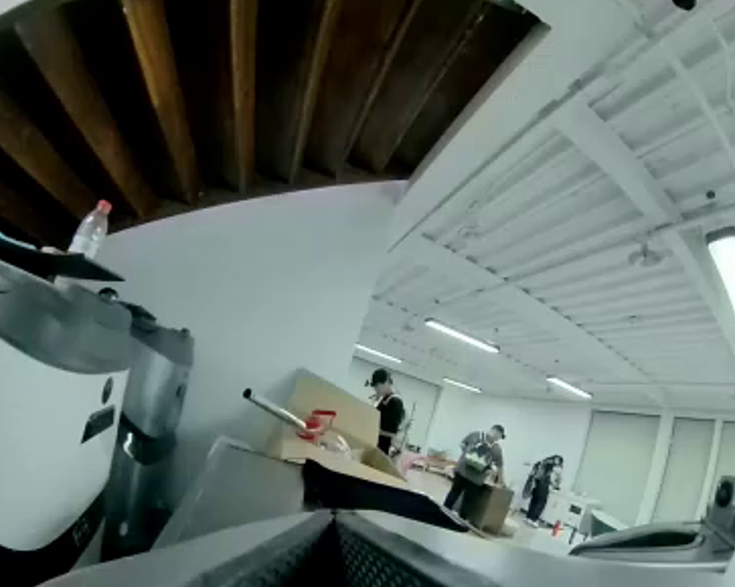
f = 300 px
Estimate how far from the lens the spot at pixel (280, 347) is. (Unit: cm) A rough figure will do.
About 160 cm.
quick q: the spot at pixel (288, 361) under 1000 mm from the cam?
No.
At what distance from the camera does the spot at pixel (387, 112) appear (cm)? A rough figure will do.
About 151 cm.
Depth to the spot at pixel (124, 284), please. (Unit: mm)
About 1332 mm.
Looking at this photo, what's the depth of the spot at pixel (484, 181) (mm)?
About 1793 mm.
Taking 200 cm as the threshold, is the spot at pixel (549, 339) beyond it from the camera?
Yes.
